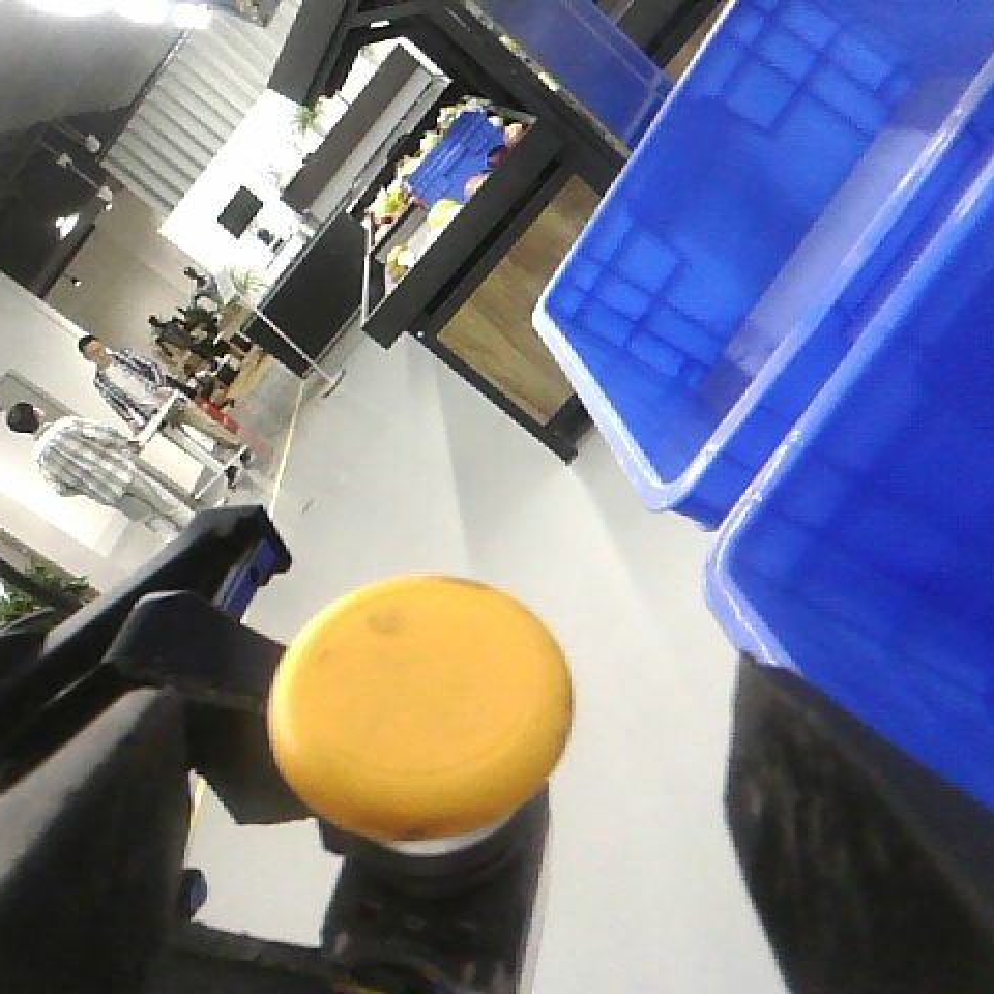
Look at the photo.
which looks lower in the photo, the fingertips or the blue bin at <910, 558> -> the fingertips
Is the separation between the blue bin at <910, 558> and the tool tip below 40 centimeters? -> yes
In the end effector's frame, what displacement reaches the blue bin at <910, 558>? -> right by 18.4 centimeters; down by 10.5 centimeters; forward by 27.5 centimeters
